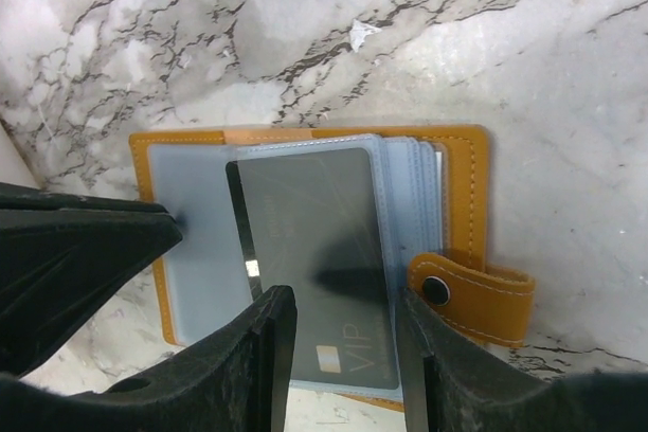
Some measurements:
Seen from the camera, the black credit card @ (x=302, y=195) lies at a depth of 0.16 m.
Measured end to end, the black credit card @ (x=302, y=195) is approximately 0.09 m.
